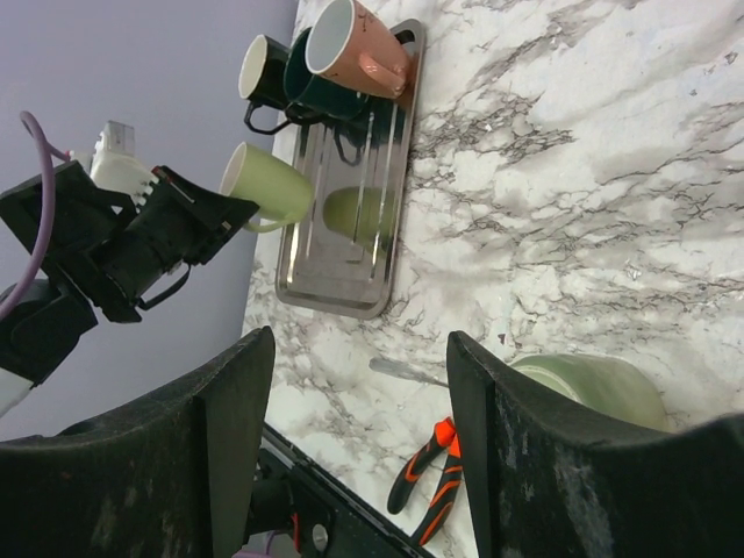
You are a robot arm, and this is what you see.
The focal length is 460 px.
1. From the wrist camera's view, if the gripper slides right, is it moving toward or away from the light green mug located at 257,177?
away from
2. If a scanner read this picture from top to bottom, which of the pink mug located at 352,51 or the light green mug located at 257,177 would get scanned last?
the light green mug
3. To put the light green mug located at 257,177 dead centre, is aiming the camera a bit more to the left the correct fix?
yes
